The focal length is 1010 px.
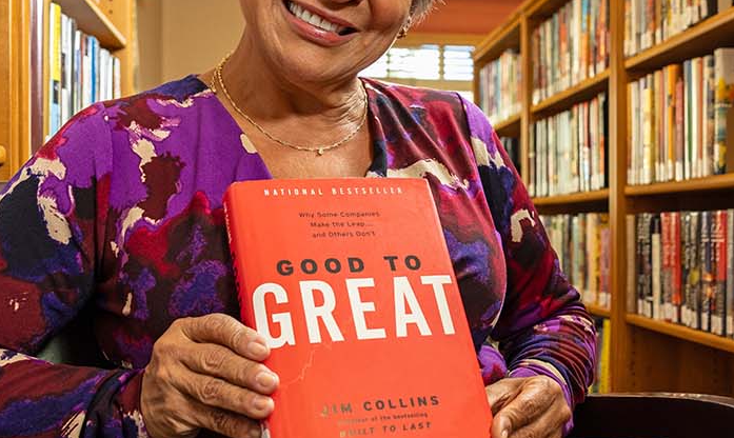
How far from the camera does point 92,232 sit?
1.06m

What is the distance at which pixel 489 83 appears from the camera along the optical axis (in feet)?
17.3

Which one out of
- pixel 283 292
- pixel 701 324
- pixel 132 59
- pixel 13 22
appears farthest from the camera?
pixel 132 59

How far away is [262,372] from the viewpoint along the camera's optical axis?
84 centimetres

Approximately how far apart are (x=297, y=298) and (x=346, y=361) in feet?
0.23

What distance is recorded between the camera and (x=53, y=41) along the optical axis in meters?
2.04

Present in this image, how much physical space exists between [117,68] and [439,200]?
6.55ft

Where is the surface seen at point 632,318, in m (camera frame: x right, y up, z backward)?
(0.78, -0.29, -2.91)

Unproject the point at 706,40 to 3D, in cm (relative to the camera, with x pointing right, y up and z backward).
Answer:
(87, 46, -250)

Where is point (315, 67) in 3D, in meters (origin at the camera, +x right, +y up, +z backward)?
(-0.06, 0.17, -1.14)

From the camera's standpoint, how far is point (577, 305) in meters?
1.30

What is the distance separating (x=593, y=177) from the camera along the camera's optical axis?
332 cm

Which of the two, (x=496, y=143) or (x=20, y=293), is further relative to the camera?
(x=496, y=143)

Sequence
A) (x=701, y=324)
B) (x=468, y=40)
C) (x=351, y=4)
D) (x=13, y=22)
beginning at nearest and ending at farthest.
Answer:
(x=351, y=4), (x=13, y=22), (x=701, y=324), (x=468, y=40)

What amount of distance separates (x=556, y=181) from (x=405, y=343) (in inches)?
118

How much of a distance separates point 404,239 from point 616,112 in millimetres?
2150

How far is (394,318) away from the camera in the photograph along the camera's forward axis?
94 cm

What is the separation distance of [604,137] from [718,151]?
87cm

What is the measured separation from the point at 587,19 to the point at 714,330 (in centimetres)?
139

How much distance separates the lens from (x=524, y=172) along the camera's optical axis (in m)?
4.33

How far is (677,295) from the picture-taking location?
2.59 m

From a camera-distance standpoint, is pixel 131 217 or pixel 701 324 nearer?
pixel 131 217

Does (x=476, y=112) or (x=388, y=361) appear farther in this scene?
(x=476, y=112)
